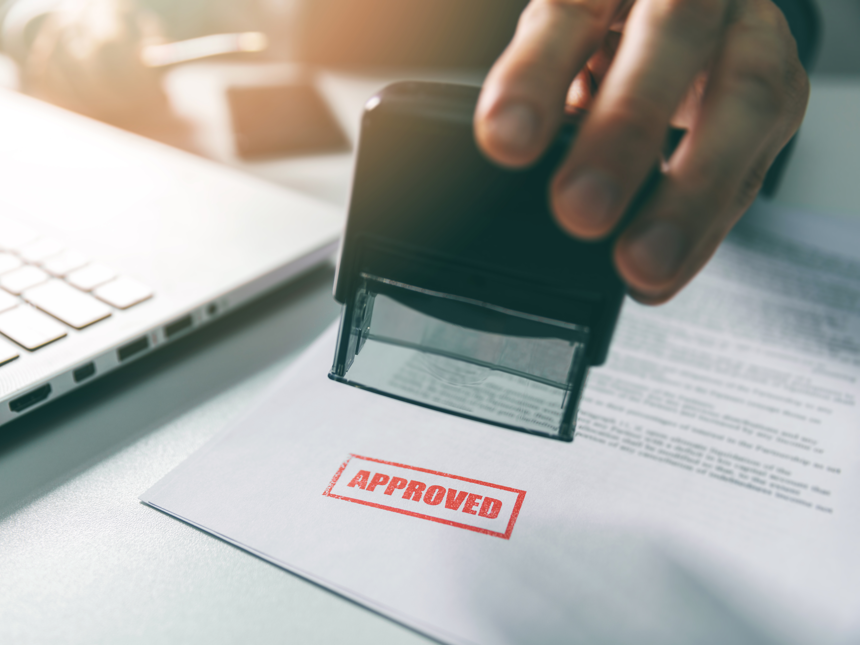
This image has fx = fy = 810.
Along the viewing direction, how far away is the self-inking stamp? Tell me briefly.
It's 183 mm away.

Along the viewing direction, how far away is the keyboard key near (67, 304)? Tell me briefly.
It's 248 mm away.

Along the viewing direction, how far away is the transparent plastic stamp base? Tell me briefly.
It's 210 mm away.

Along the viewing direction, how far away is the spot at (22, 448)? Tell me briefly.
It's 227 mm away.

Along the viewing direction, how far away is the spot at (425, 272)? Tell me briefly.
It's 187 mm away.

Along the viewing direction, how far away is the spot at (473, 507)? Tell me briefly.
It's 212 mm away.

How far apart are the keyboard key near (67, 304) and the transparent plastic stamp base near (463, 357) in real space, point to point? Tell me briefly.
~125 mm

